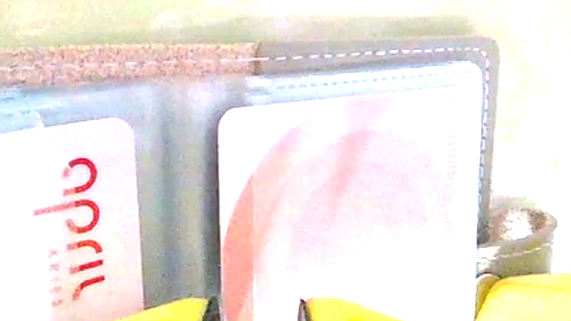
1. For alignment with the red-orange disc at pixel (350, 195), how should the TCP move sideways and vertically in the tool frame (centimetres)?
Right 1.6 centimetres; up 0.8 centimetres.
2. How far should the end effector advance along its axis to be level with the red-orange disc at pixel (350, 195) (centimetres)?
1.4 centimetres.
